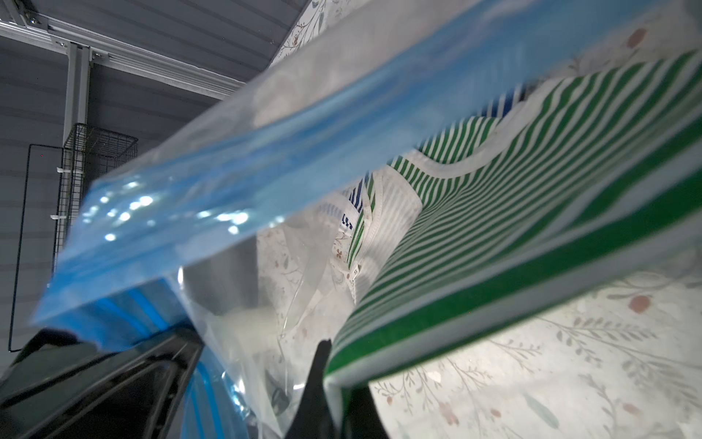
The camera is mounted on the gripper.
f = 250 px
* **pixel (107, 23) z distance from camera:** 519 millimetres
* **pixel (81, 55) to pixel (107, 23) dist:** 87 millimetres
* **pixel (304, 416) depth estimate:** 62 millimetres
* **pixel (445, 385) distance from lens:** 245 millimetres
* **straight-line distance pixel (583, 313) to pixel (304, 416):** 205 millimetres
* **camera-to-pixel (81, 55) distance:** 529 millimetres
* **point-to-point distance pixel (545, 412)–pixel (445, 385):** 81 millimetres
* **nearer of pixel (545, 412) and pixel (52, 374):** Pixel (52, 374)
